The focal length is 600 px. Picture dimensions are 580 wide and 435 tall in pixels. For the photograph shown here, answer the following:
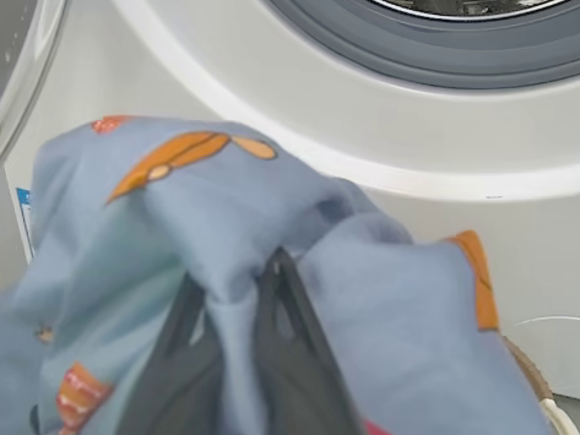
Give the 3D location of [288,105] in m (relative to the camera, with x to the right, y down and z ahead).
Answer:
(-0.002, -0.081, 0.427)

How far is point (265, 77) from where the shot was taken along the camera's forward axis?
1.364 feet

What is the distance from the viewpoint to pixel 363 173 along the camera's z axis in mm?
443

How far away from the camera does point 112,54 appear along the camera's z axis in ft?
1.303

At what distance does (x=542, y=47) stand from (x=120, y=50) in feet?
0.894

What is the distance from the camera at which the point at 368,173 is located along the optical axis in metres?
0.443

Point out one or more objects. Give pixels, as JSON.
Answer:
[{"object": "clothes", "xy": [163, 217]}]

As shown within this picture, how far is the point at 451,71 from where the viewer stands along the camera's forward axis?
0.393 meters

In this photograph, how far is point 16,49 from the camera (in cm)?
19.9

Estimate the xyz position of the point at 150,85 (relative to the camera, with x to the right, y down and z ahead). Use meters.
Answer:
(-0.099, -0.094, 0.411)

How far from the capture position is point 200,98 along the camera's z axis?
0.413 m

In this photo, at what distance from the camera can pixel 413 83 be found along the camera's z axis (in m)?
0.406
